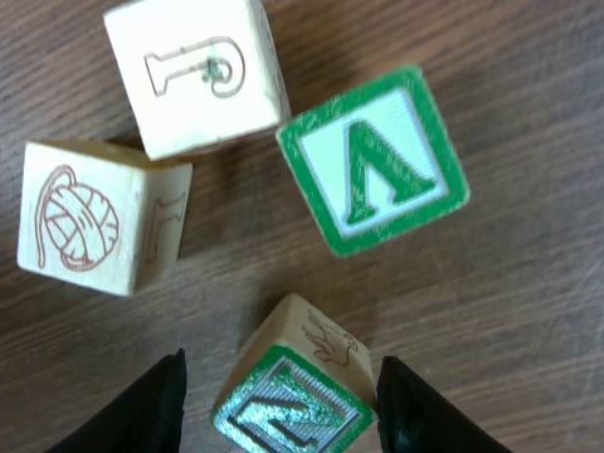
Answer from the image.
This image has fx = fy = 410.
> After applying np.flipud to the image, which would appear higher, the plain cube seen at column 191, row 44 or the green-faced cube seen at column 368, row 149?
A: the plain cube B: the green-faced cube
B
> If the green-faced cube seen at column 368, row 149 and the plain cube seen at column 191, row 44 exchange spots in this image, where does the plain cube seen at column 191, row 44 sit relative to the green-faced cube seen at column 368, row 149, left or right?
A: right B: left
A
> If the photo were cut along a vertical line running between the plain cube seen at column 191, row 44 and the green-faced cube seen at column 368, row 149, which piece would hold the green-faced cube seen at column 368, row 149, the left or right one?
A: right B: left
A
